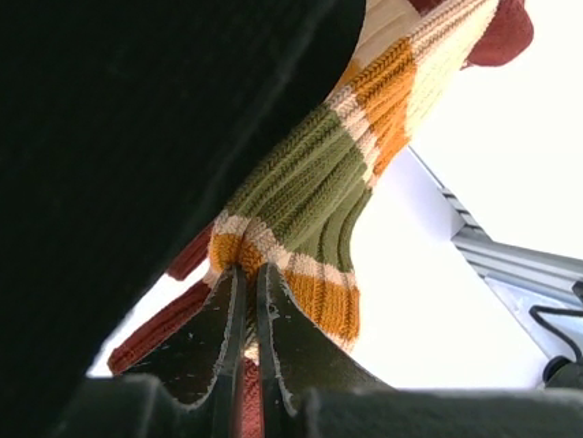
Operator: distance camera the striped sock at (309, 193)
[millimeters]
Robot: Close to 144 mm.
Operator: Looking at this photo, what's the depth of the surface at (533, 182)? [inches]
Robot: Somewhere near 19.2 in.
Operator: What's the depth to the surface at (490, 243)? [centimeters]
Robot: Looks like 69.4 cm.
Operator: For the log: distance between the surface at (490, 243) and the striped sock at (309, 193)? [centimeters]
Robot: Looks like 60.5 cm.
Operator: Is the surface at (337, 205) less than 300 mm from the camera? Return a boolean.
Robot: True
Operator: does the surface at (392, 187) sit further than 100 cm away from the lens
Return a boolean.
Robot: False
